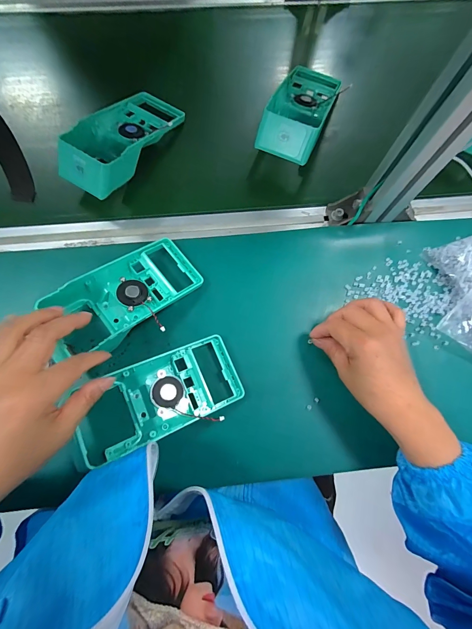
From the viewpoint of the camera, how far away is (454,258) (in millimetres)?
373

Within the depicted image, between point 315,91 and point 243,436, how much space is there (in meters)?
0.511

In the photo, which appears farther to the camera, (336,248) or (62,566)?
(336,248)

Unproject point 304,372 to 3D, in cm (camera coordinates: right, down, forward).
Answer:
(8.1, 6.9, 35.4)

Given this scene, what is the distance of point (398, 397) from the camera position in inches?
10.87

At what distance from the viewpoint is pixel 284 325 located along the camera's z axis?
0.371m

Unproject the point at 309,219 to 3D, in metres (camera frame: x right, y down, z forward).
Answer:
(0.103, -0.131, 0.412)

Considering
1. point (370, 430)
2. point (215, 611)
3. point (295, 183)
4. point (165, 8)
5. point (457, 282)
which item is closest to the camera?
point (215, 611)

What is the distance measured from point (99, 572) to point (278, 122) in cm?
48.7

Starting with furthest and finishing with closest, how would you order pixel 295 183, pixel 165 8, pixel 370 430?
pixel 165 8 → pixel 295 183 → pixel 370 430

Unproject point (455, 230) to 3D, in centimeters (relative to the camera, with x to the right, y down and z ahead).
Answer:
(29.6, -11.3, 40.0)

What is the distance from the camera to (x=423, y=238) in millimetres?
403

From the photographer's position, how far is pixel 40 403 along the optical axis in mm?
225

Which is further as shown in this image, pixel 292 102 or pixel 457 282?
pixel 292 102

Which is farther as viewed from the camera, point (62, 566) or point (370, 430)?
point (370, 430)

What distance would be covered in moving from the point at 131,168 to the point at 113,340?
0.237 meters

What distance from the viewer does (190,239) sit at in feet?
1.283

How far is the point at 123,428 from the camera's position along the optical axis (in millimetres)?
339

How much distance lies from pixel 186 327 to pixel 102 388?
12.5cm

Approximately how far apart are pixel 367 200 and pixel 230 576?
39.7 cm

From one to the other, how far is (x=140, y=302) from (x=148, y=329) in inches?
1.39

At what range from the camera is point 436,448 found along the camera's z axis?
270 mm

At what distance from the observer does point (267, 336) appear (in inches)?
14.47
